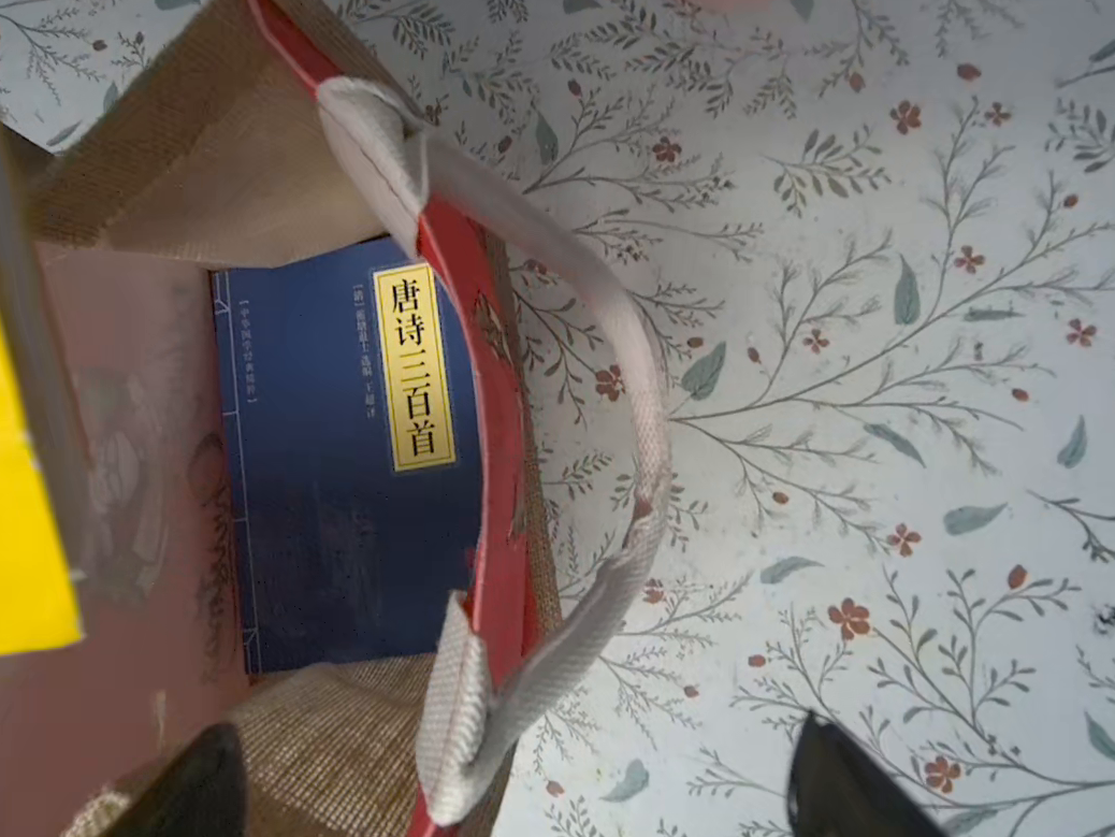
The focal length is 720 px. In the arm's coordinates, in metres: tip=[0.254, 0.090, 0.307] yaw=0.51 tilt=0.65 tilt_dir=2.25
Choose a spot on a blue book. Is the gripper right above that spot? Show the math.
Blue book: at (332, 452)
Where the gripper would land: (606, 568)
Error right in the picture ≈ -0.132 m
Error up in the picture ≈ 0.054 m
Picture right, in the arm's axes = (cos(yaw), sin(yaw)) = (cos(0.51), sin(0.51)) = (0.873, 0.488)
Picture up, in the arm's axes = (-sin(yaw), cos(yaw)) = (-0.488, 0.873)
Move = error right × picture right + error up × picture up = -0.132 × (0.873, 0.488) + 0.054 × (-0.488, 0.873) = (-0.142, -0.017) m
Goal = tip + move = (0.254, 0.090) + (-0.142, -0.017) = (0.112, 0.073) m
Length of the move = √((-0.142)² + (-0.017)²) = 0.143 m
Lined up (within 0.02 m)? 0.143 ≥ 0.02, so no
